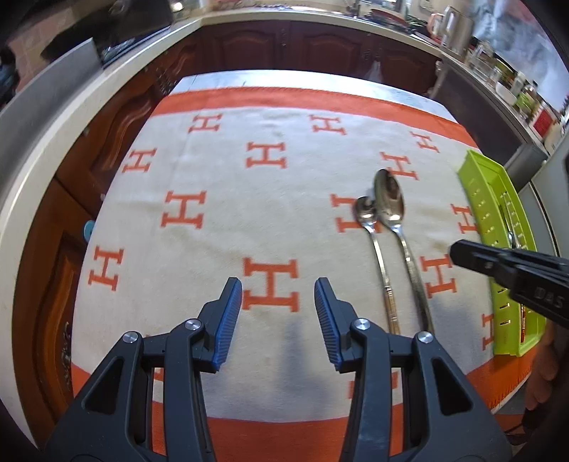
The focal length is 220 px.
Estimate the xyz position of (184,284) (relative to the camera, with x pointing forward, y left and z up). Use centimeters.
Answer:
(17.0, 8.1, -5.3)

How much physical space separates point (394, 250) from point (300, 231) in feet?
0.313

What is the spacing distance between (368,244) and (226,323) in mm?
156

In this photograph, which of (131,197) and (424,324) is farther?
(131,197)

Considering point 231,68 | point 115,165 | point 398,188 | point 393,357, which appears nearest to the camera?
point 393,357

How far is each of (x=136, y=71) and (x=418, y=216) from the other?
0.544 meters

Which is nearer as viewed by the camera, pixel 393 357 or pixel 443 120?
pixel 393 357

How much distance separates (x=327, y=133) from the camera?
0.891 ft

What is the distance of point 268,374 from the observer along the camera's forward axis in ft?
0.451

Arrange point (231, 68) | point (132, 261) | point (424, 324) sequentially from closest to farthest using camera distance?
point (424, 324) < point (132, 261) < point (231, 68)

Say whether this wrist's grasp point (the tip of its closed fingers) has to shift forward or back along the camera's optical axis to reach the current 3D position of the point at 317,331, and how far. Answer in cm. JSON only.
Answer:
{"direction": "forward", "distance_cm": 2.5}

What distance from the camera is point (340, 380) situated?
0.134 m

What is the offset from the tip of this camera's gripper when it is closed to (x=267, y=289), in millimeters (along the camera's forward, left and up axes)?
(41, 9, -19)

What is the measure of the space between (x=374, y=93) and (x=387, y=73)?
64.7 cm

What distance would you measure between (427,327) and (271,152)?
0.251 m

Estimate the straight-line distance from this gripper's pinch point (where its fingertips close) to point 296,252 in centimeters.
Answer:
6.1

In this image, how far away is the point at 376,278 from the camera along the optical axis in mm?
178

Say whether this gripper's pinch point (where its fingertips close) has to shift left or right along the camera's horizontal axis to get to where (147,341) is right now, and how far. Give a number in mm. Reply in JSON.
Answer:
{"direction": "left", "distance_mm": 49}

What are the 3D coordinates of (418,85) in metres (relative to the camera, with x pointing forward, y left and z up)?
(0.760, -0.693, 0.687)

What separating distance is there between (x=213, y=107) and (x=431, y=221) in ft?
1.132

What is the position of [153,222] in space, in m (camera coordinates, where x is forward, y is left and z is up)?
(0.197, 0.127, 0.000)

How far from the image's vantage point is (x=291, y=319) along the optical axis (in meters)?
0.160

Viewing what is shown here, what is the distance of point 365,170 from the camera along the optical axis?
0.789ft

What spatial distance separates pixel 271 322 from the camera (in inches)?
6.24

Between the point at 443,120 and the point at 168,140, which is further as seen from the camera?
the point at 443,120

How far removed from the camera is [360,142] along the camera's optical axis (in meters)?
0.266

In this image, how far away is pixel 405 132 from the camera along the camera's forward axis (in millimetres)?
292
